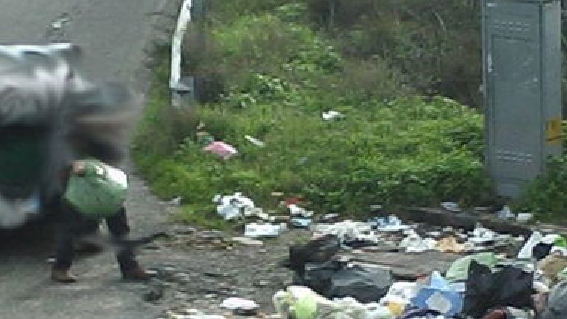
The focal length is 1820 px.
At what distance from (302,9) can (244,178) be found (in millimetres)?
10589

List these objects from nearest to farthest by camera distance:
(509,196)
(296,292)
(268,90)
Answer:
(296,292) < (509,196) < (268,90)

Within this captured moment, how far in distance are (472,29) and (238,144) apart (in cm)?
1212

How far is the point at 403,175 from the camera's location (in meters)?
16.3

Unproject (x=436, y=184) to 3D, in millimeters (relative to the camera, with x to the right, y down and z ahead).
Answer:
(1361, 227, 16202)

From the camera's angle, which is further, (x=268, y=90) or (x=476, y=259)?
(x=268, y=90)

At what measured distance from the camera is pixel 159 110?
1949 cm

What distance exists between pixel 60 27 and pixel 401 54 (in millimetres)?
4909

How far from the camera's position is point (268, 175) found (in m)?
16.8

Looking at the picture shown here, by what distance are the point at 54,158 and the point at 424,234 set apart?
3.33 metres

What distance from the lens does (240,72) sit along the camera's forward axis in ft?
70.7

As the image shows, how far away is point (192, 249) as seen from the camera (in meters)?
14.9

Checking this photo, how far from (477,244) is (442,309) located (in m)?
2.21

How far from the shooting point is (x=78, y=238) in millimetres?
13965

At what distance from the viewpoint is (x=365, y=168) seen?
16.5m

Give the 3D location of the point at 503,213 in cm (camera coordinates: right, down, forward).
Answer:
(191, 47, 1575)

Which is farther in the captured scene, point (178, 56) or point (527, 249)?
point (178, 56)

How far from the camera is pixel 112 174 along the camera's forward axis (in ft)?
45.1

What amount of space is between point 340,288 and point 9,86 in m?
3.09

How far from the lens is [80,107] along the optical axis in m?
14.5

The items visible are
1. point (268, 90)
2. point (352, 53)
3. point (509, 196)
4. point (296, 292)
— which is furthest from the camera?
point (352, 53)

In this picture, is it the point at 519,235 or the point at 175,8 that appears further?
the point at 175,8

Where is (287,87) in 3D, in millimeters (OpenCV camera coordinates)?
(52, -824, 20916)
